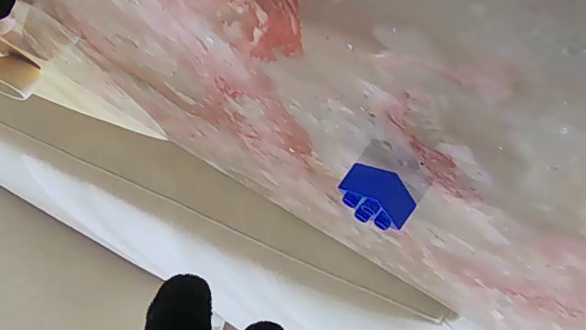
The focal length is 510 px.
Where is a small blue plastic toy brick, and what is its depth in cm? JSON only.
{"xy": [379, 197], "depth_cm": 27.2}
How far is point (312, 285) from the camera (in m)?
0.469
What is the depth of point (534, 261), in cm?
25.4
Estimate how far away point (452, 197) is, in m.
0.254
